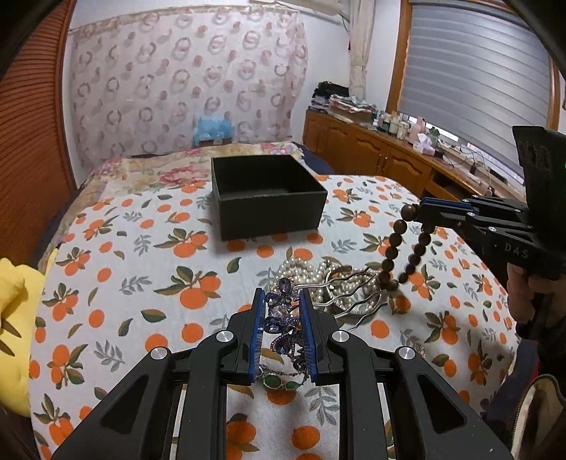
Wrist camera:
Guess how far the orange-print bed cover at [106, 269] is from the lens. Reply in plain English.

Measured from the camera, the orange-print bed cover at [106, 269] is 19cm away.

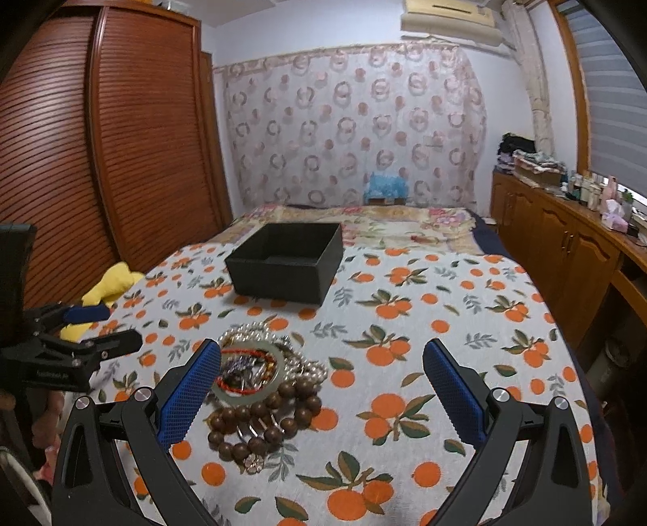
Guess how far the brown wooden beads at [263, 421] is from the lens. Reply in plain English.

Measured from the camera, the brown wooden beads at [263, 421] is 17cm away.

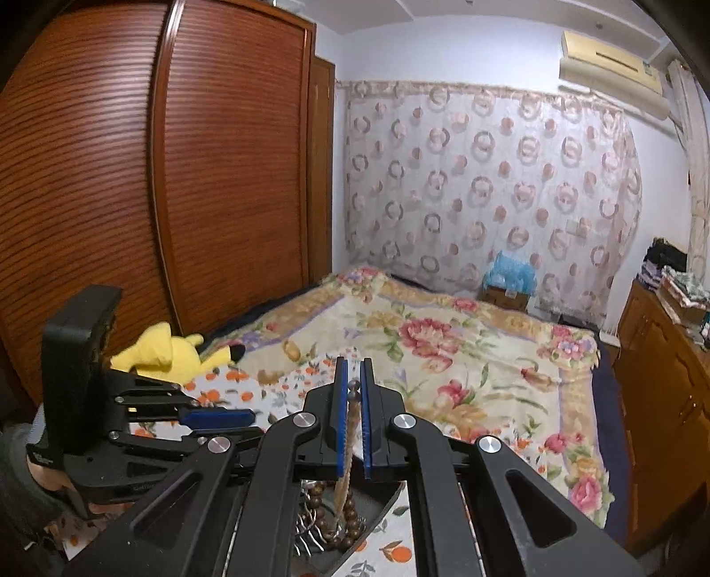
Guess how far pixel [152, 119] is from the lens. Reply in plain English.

Measured from the camera, pixel [152, 119] is 53cm away.

